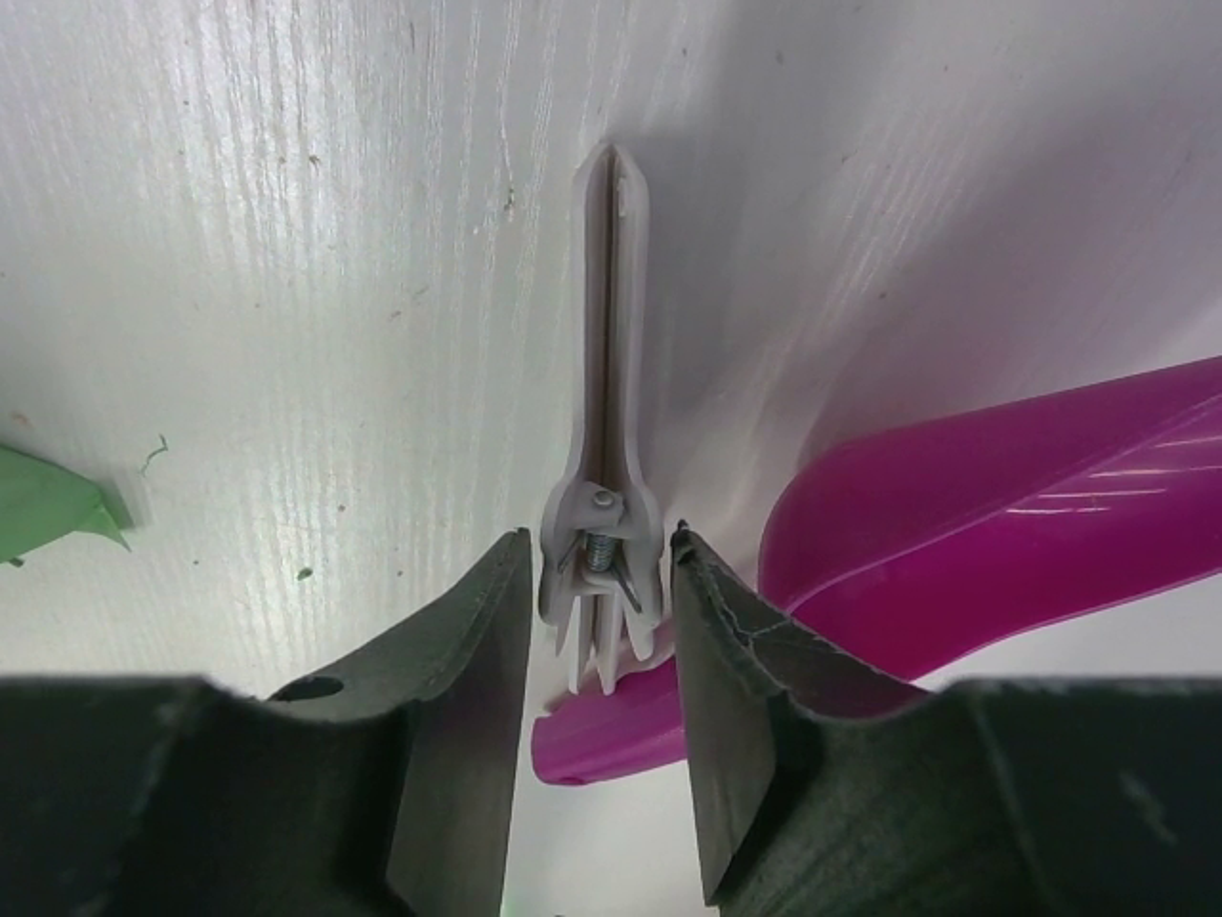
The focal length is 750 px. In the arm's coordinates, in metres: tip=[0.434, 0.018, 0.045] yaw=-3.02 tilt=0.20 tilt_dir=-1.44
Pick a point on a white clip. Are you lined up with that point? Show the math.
White clip: pixel (600, 587)
Going straight down, the gripper lands at: (602, 491)
Gap right in the image ≈ 0.000 m
Gap up in the image ≈ -0.027 m
Image right, in the arm's axes = (cos(yaw), sin(yaw)) = (cos(-3.02), sin(-3.02)) = (-0.993, -0.121)
Image up, in the arm's axes = (-sin(yaw), cos(yaw)) = (0.121, -0.993)
Move = gap right × image right + gap up × image up = 0.000 × (-0.993, -0.121) + (-0.027) × (0.121, -0.993) = (-0.003, 0.027) m
New position = tip + move = (0.434, 0.018) + (-0.003, 0.027) = (0.431, 0.045) m
Length of the move = √((-0.003)² + 0.027²) = 0.027 m
Lined up (within 0.02 m)? 0.027 ≥ 0.02, so no
